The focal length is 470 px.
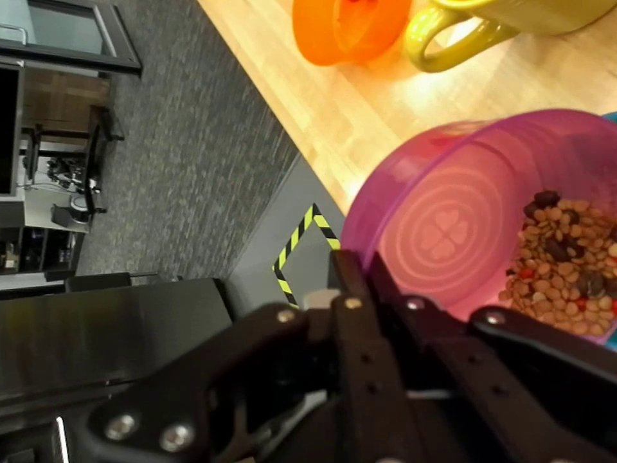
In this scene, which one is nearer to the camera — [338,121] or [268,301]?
[338,121]

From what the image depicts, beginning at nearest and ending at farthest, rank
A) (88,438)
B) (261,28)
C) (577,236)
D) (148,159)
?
(88,438), (577,236), (261,28), (148,159)

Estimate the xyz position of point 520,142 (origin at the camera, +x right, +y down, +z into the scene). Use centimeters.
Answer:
(8.2, -3.5, 19.1)

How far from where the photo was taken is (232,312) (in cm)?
275.5

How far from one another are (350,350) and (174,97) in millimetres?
3438

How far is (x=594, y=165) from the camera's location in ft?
0.623

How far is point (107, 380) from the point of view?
2003 mm

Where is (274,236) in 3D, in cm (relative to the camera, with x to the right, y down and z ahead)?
(-17.5, 2.4, 237.3)

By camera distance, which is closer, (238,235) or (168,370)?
(168,370)

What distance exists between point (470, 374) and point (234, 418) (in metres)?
0.049

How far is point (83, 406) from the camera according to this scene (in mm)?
1878

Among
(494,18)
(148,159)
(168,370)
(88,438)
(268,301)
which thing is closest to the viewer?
(88,438)

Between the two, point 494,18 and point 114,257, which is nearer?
point 494,18

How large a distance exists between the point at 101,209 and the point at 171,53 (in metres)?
2.207

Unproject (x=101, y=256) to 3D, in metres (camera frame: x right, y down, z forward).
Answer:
(-2.208, 0.265, 4.890)

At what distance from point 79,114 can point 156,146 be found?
117.7cm

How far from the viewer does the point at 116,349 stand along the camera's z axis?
2146mm

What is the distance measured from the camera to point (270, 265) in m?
2.406

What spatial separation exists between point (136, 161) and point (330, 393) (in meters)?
4.142

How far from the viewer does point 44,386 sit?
186.4 cm

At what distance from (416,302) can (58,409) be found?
6.890 feet

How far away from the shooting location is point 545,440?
75 mm

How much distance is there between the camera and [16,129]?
3.701m
